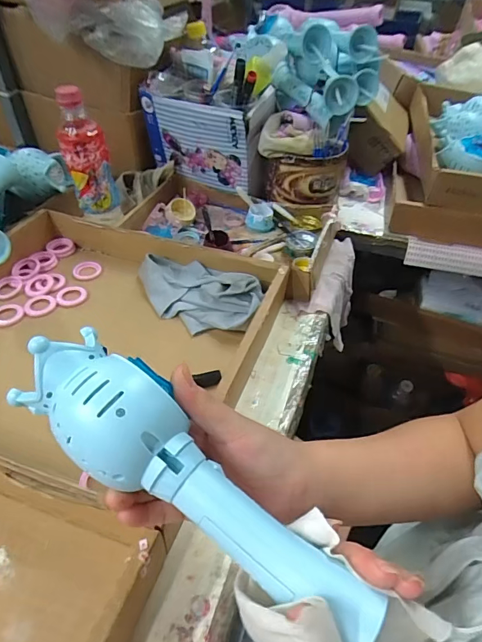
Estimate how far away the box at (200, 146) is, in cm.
65.9
